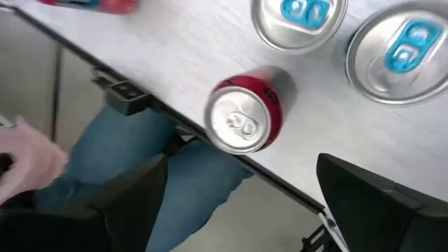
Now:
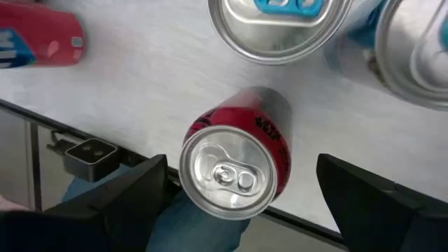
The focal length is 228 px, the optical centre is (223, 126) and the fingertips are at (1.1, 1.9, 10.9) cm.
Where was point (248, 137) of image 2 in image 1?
[257, 99]
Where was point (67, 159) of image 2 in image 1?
[107, 92]
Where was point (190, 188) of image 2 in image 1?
[207, 127]
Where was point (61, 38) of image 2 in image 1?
out of view
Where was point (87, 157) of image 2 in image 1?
[124, 94]
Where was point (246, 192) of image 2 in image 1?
[246, 136]
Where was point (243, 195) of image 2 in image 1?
[243, 138]
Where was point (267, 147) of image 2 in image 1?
[268, 109]
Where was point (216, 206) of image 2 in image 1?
[223, 143]
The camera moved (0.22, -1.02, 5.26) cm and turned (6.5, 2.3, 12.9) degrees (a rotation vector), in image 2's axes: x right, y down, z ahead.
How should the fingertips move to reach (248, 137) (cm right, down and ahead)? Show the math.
Same point in image 1: (257, 99)
Lens distortion: small
With the camera's turn undone = (257, 99) rotated by (-6.5, -2.3, -12.9) degrees = (244, 119)
Shift in y = 119 − 137 = -18 px
Pixels from centre = 119 − 126 = -7 px
Depth = (focal length × move down − pixels from centre × move ahead) ÷ shift = (228 × (-1.02) − (-7) × 5.26) ÷ (-18) = (-232.56 − (-36.82)) ÷ (-18) = -195.74 ÷ (-18) = 10.9 cm
Right of the camera = (x − centre x) × depth ÷ focal length = (248 − 223) × 10.9 ÷ 228 = 1.2 cm
Down from the camera = (y − centre y) × depth ÷ focal length = (137 − 126) × 10.9 ÷ 228 = 0.5 cm
From the fingertips = (right, down, depth) − fingertips = (1.2, 0.5, 10.9) − (1.1, 1.9, 10.9) = (0.1, -1.4, 0.0) cm
Between the fingers? maybe
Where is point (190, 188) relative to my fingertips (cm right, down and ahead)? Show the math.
Same point in image 1: (207, 127)
Lens distortion: small
With the camera's turn undone = (207, 127) rotated by (-6.5, -2.3, -12.9) degrees = (201, 157)
Shift in y = 157 − 188 = -31 px
Pixels from centre = 157 − 126 = 31 px
Depth = (focal length × move down − pixels from centre × move ahead) ÷ shift = (228 × (-1.02) − 31 × 5.26) ÷ (-31) = (-232.56 − 163.06) ÷ (-31) = -395.62 ÷ (-31) = 12.8 cm
Right of the camera = (x − centre x) × depth ÷ focal length = (190 − 223) × 12.8 ÷ 228 = -1.9 cm
Down from the camera = (y − centre y) × depth ÷ focal length = (188 − 126) × 12.8 ÷ 228 = 3.5 cm
From the fingertips = (right, down, depth) − fingertips = (-1.9, 3.5, 12.8) − (1.1, 1.9, 10.9) = (-3.0, 1.6, 1.9) cm
Between the fingers? no
